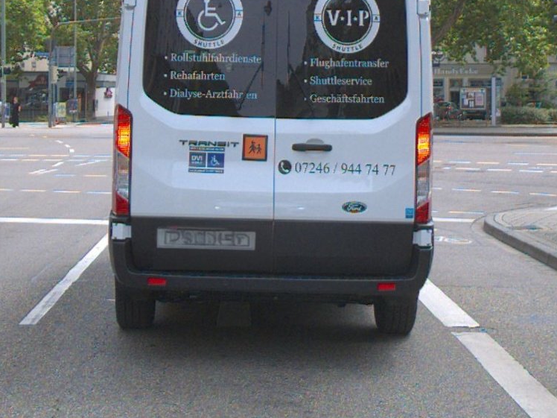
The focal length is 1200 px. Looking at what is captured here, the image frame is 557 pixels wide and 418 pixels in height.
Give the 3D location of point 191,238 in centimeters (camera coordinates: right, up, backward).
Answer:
(-51, -17, -717)

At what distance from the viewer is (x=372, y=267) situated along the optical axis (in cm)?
717

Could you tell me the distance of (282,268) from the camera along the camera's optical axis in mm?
7162

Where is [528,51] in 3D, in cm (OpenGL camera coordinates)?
(1524, 916, -7291)

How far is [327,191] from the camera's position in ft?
23.2

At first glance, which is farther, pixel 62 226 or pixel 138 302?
pixel 62 226

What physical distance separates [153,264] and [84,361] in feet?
2.35

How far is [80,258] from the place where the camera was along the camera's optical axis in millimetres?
11750

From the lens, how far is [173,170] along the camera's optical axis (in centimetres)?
708

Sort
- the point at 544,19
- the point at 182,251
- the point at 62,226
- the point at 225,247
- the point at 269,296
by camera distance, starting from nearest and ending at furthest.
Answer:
the point at 182,251 < the point at 225,247 < the point at 269,296 < the point at 62,226 < the point at 544,19

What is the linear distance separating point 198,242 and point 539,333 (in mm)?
2575

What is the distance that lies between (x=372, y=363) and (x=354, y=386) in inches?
17.2

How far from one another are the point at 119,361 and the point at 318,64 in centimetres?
202

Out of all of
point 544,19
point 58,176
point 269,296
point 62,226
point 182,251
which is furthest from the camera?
point 544,19

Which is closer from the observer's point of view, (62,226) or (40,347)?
(40,347)

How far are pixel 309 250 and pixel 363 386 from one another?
33.3 inches

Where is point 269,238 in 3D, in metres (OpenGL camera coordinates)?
(-0.05, -0.17, -7.07)

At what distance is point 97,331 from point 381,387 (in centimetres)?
221

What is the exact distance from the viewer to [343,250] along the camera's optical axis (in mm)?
7100

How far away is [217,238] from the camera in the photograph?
7203 millimetres

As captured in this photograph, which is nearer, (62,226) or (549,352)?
(549,352)

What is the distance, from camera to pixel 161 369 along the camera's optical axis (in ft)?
23.1

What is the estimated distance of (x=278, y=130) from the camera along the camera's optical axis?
7.06 metres
